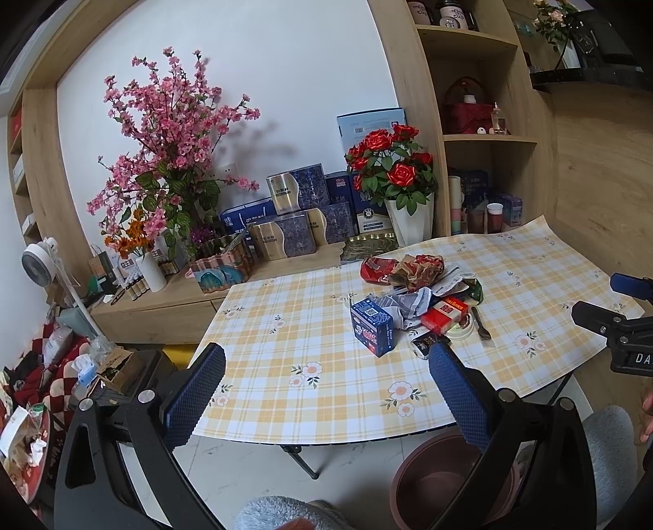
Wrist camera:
**In terms of distance from the camera, by what margin does the spot at column 219, row 220 exceed the spot at column 237, row 365?**
56 centimetres

**Would you say the spot at column 127, row 322 is behind the spot at column 154, row 87, depth-wise, from the camera's view?**
Yes

**Estimate the distance from the camera to the spot at column 531, row 307.**
43 centimetres

**Looking at this photo, what's the depth of the spot at column 292, row 288?**
74 centimetres

**How far from the spot at column 237, row 365 is the spot at column 127, row 322?**
104 centimetres

**Estimate, in the real 3D scene, the distance from the spot at column 531, row 307 to the spot at column 507, row 275.**
14 centimetres

